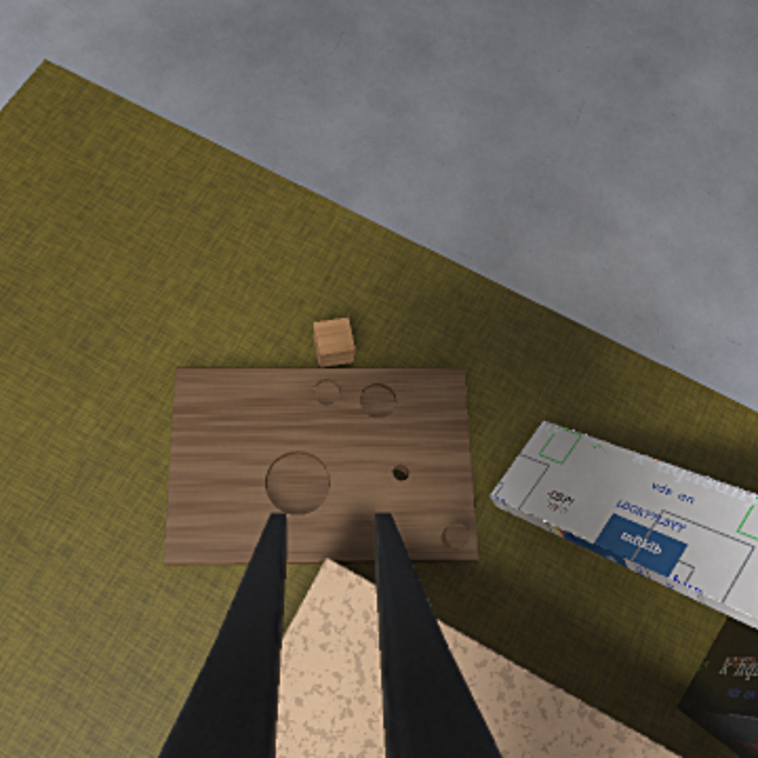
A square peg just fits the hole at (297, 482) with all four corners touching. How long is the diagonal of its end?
3.9 centimeters
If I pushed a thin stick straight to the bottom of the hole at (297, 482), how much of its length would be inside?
0.8 centimeters
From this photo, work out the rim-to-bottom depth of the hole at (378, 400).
0.6 centimeters
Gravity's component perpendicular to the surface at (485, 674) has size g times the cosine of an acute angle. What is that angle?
0°
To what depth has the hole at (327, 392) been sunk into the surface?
0.5 centimeters
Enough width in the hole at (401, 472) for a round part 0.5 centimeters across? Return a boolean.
True
